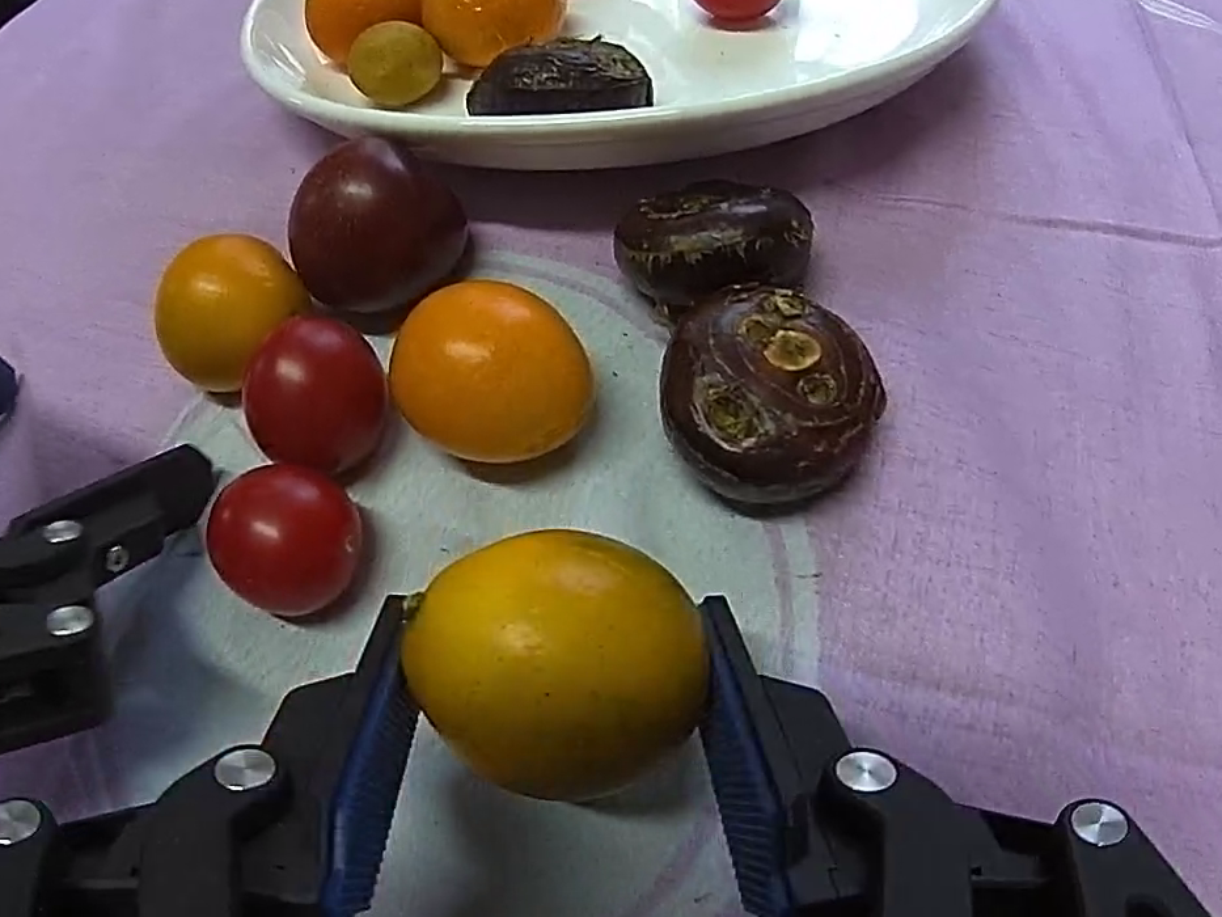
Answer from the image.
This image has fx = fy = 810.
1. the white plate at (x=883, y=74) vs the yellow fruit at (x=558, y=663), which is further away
The white plate.
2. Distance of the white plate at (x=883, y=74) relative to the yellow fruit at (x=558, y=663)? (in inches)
5.7 in.
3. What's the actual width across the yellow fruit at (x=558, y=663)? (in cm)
3.7 cm.
